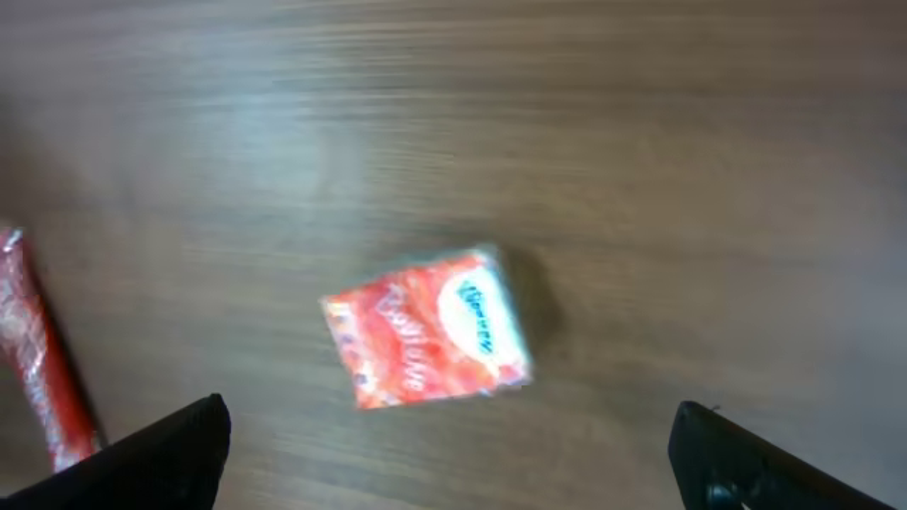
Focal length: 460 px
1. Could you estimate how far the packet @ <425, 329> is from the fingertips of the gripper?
about 0.081 m
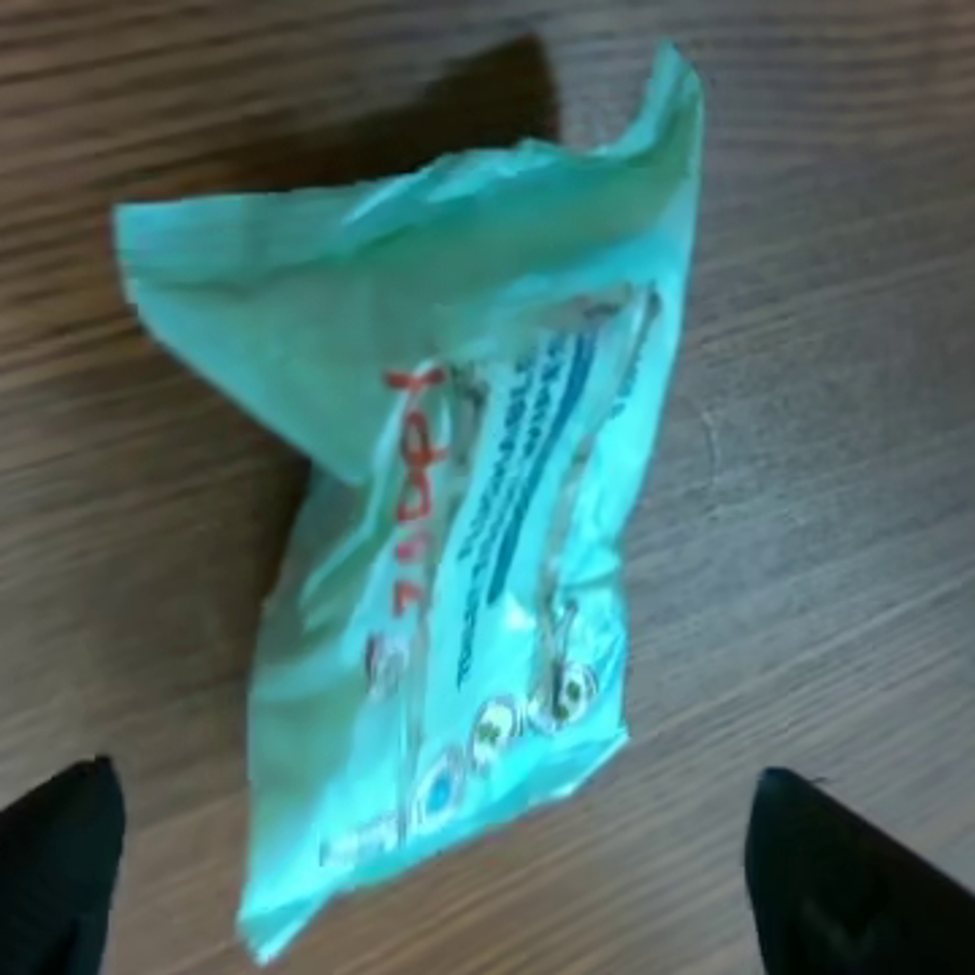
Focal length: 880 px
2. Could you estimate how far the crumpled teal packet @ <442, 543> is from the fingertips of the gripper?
about 0.029 m
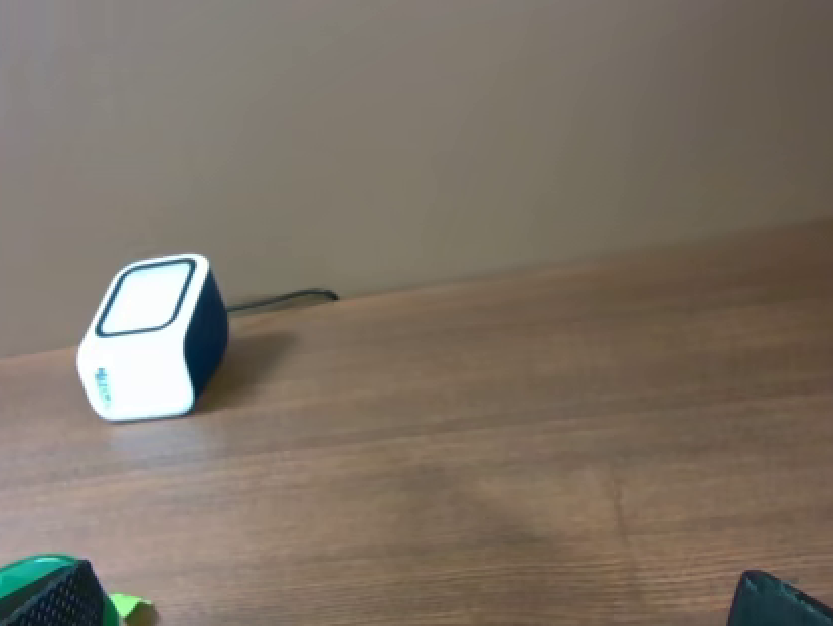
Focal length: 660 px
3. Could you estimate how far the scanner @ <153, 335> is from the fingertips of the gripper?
about 0.439 m
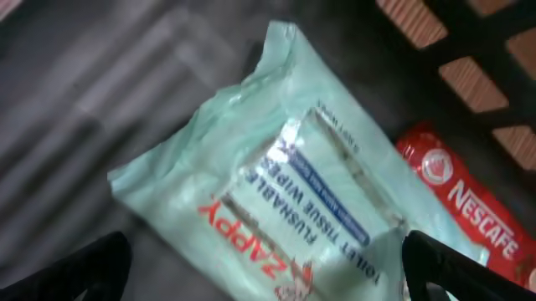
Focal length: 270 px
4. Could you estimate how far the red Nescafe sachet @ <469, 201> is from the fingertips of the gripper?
about 0.092 m
